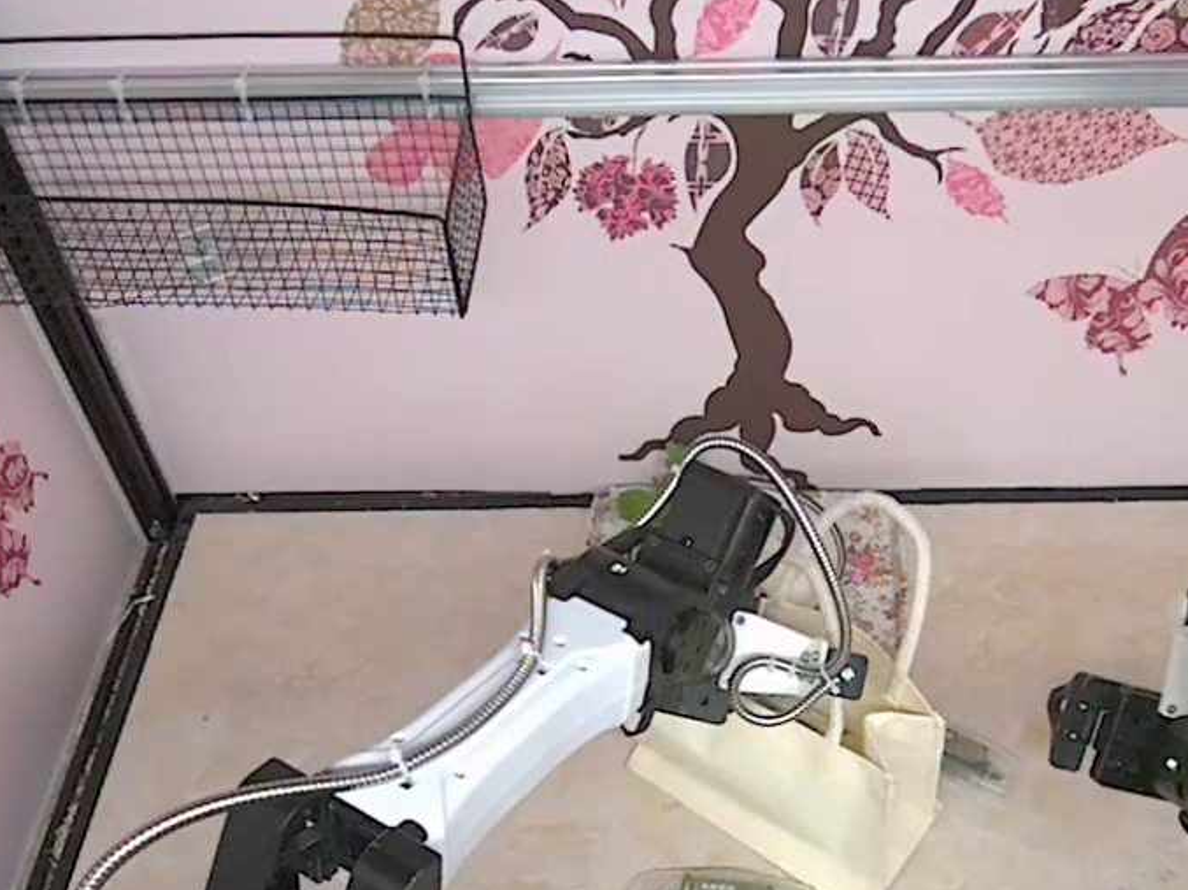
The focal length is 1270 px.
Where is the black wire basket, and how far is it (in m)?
(223, 150), 0.951 m
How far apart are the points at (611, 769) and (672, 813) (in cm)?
6.4
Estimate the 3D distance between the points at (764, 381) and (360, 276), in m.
0.423
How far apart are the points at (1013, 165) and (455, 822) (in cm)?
75.2
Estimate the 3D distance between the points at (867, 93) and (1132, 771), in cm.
53.8
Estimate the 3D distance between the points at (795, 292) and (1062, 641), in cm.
39.0
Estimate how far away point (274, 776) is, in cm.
52.7
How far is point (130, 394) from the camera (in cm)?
116.2
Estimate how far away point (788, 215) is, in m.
1.060
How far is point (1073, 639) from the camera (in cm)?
114.4
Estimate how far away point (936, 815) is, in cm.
99.8
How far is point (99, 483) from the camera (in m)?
1.177
